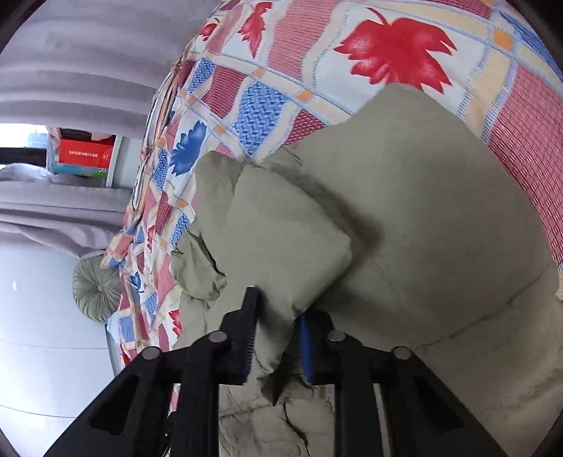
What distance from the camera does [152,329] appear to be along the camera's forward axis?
1.810 ft

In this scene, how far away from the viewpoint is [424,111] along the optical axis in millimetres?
110

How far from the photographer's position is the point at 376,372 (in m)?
0.060

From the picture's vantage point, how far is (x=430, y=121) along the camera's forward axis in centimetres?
10.8

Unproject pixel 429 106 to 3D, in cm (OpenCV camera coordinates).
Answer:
(9.9, -8.3, 10.8)

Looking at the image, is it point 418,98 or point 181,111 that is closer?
point 418,98

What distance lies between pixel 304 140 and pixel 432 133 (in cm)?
12.5

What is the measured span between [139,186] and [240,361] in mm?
745

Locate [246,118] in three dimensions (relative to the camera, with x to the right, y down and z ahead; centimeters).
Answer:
(-5.1, -16.2, 29.7)

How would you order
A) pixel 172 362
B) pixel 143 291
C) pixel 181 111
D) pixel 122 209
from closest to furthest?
pixel 172 362 < pixel 181 111 < pixel 143 291 < pixel 122 209

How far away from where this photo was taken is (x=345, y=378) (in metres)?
0.054

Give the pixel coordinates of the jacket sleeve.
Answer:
(280, 252)

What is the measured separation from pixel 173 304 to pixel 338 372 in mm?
490

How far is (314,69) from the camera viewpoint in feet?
0.660

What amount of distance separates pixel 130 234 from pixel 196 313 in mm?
593

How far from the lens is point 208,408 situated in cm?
4.2

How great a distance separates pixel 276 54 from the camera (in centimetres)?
24.8

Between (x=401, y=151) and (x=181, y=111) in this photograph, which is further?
(x=181, y=111)
